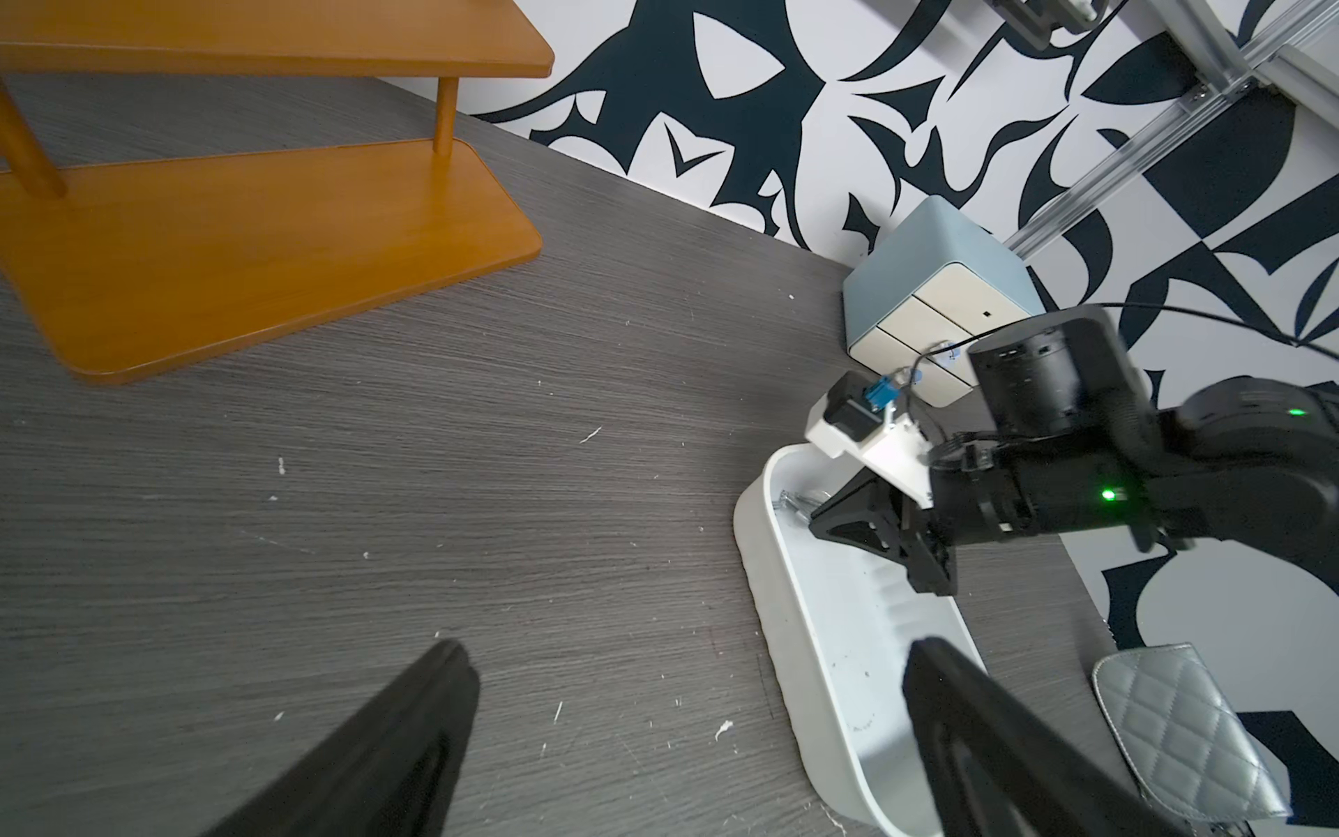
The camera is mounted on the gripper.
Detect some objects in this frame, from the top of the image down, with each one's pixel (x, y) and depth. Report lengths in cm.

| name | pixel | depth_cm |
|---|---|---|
| wooden two-tier shelf | [130, 271] | 27.1 |
| white plastic bin | [840, 623] | 39.6 |
| silver quilted pouch | [1188, 751] | 45.4 |

